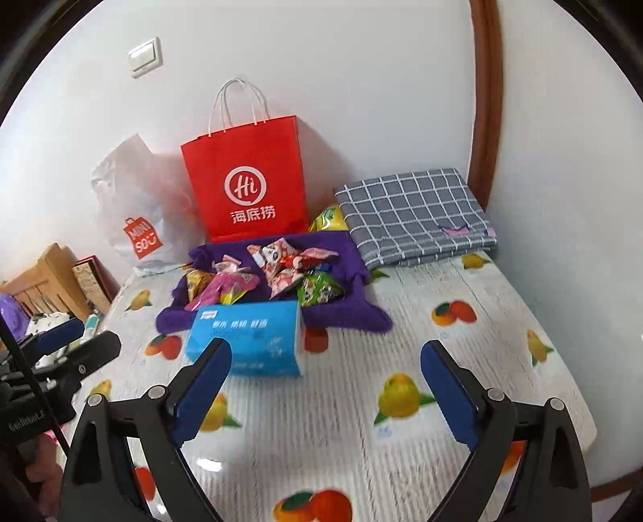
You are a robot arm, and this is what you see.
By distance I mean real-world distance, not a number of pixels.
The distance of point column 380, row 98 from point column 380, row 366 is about 531 mm.
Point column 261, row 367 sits 292 mm from the camera.
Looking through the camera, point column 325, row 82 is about 412 mm away.
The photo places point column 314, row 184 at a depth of 571 mm.
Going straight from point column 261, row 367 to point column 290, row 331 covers 62 mm.
